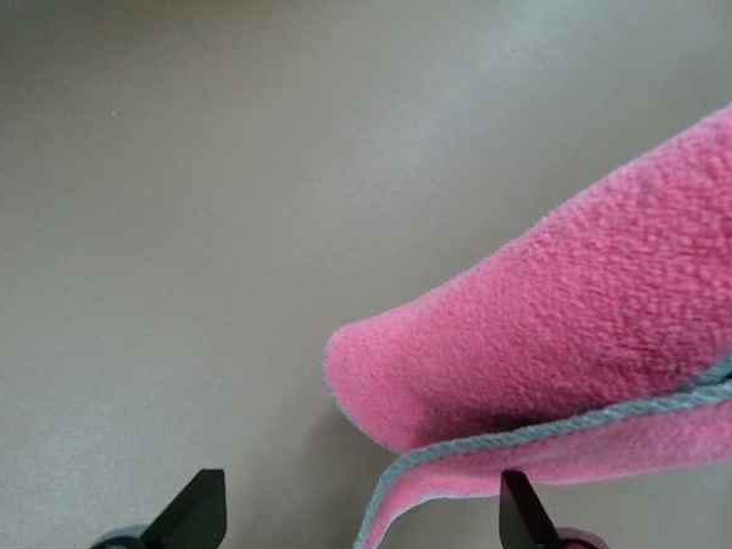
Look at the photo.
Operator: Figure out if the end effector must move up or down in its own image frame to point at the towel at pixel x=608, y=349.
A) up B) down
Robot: A
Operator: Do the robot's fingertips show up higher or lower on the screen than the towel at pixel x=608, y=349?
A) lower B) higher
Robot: A
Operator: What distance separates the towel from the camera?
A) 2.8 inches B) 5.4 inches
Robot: B
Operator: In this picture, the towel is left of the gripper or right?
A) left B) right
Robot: B
